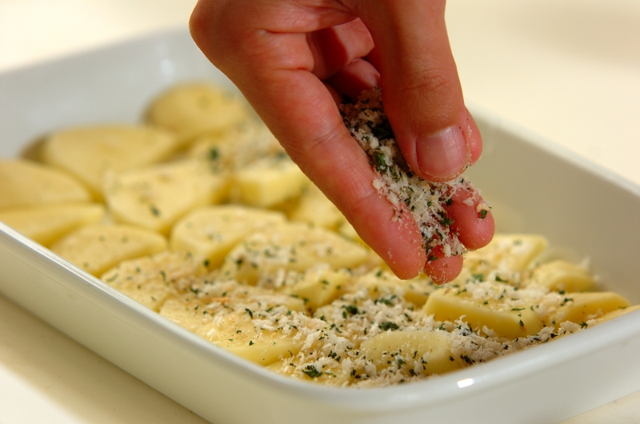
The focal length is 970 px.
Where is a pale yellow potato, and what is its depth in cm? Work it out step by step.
Location: (290, 252)
Edges: (226, 258), (363, 247)
Size in the image = √((363 − 226)² + (258 − 247)²) = 137 px
True size ≈ 4.6 cm
Depth = focal length × true size ÷ size in the image = 970 × 4.6 ÷ 137 = 32.6 cm
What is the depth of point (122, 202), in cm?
36.6
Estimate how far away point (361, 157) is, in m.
0.258
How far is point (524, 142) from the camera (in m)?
0.337
